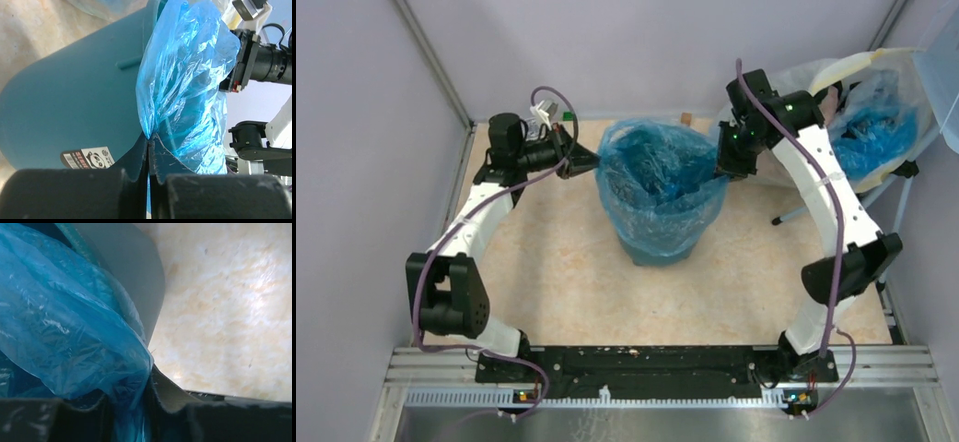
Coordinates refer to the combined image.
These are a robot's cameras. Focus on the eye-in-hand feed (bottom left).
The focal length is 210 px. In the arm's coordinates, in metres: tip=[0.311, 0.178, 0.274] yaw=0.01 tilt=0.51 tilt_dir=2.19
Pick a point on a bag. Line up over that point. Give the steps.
Bag: at (47, 329)
Going straight down, the gripper lands at: (179, 276)
Error right in the picture ≈ -0.033 m
Error up in the picture ≈ 0.034 m (as if seen from straight overhead; perspective puts the point's pixel below the landing spot)
Picture right, in the arm's axes = (cos(yaw), sin(yaw)) = (cos(0.01), sin(0.01)) = (1.000, 0.010)
Picture up, in the arm's axes = (-sin(yaw), cos(yaw)) = (-0.010, 1.000)
Move = error right * picture right + error up * picture up = -0.033 * (1.000, 0.010) + 0.034 * (-0.010, 1.000) = (-0.033, 0.034) m
New position = tip + move = (0.311, 0.178) + (-0.033, 0.034) = (0.278, 0.212) m
Length of the move = sqrt((-0.033)^2 + 0.034^2) = 0.047 m
Already lined up (within 0.02 m)? 0.047 >= 0.02, so no
